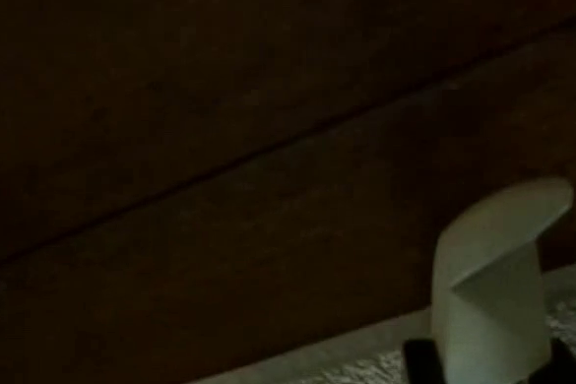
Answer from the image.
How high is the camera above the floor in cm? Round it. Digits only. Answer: 16
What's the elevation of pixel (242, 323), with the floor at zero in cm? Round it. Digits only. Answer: 0
